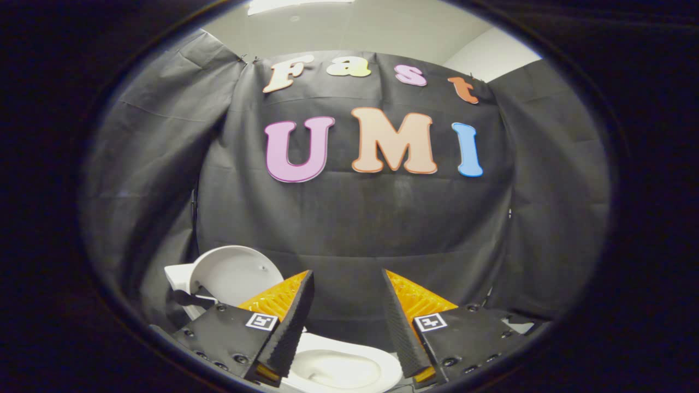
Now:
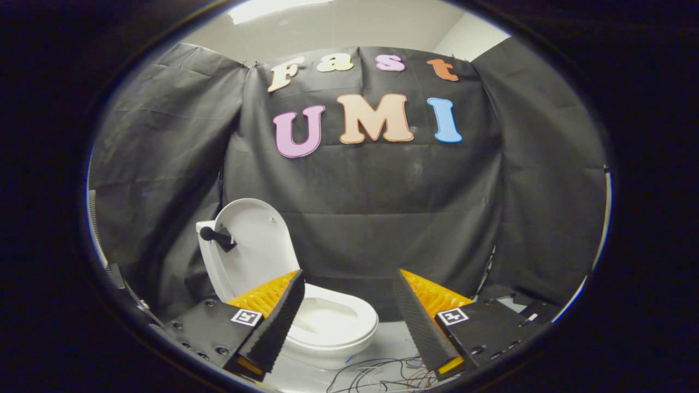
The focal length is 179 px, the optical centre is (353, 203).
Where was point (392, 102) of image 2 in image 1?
[417, 124]
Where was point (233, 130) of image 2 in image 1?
[214, 137]
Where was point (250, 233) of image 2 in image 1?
[235, 284]
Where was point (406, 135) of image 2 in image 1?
[429, 167]
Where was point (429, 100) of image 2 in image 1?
[454, 125]
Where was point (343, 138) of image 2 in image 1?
[356, 165]
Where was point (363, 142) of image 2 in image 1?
[380, 171]
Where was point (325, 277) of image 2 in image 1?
[324, 319]
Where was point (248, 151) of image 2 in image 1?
[231, 167]
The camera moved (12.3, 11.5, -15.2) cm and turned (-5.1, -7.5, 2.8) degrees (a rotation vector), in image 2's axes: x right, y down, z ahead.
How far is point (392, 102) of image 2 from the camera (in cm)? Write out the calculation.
In image 1: (417, 124)
Lens distortion: too large to triangulate
Depth ≈ 70.3 cm
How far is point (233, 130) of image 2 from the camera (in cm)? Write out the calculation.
In image 1: (214, 137)
Lens distortion: too large to triangulate
Depth ≈ 84.2 cm
